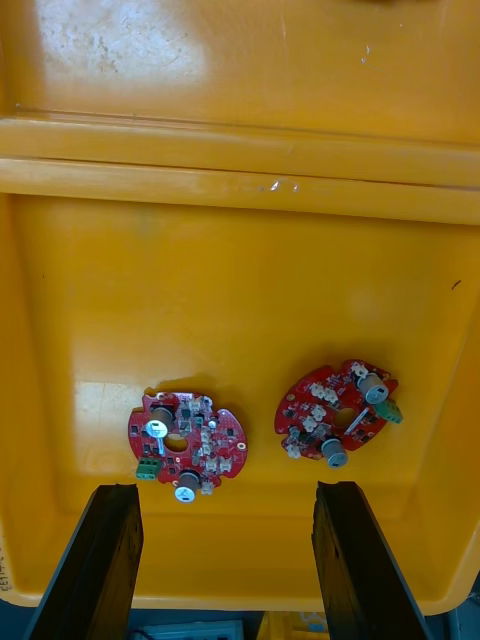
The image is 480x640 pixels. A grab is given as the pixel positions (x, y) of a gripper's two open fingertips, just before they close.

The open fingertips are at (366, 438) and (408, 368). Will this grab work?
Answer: Yes

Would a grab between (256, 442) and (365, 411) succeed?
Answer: No

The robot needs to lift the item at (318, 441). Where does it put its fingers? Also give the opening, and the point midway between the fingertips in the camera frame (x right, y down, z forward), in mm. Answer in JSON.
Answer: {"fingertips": [[258, 410], [359, 443]], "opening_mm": 85, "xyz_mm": [60, 88, 294]}

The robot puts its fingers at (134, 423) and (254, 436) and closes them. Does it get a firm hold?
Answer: Yes

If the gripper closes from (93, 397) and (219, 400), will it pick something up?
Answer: No

